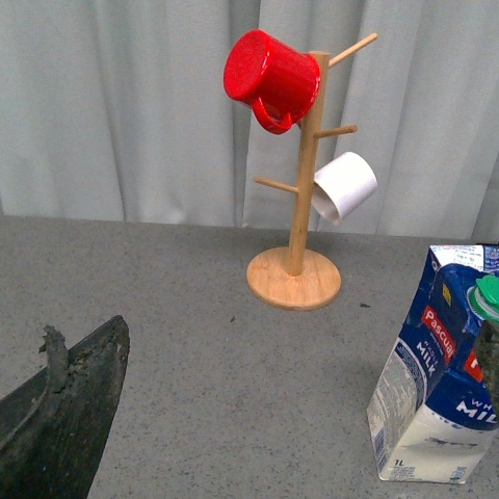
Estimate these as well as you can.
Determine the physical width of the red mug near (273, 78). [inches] approximately 3.6 inches
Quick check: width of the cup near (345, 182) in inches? approximately 3.5 inches
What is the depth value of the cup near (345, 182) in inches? approximately 19.5 inches
